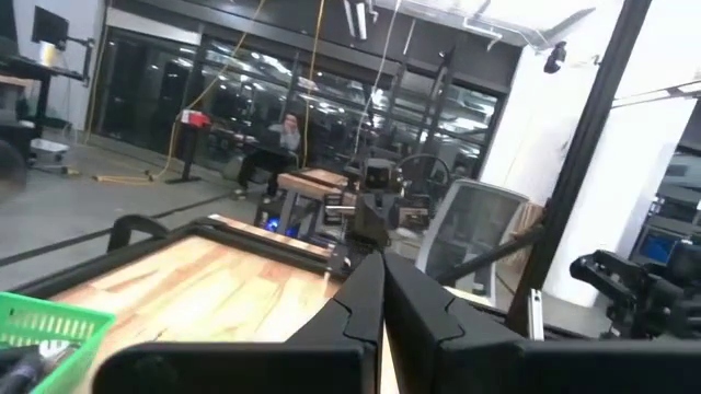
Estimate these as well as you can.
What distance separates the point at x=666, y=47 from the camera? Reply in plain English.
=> From the lens, the point at x=666, y=47 is about 3.14 m away.
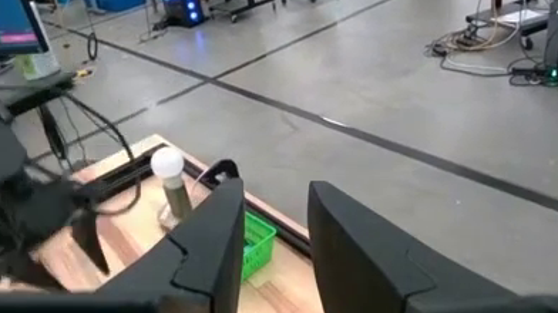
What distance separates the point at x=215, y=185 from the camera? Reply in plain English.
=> From the lens, the point at x=215, y=185 is about 0.94 m away.
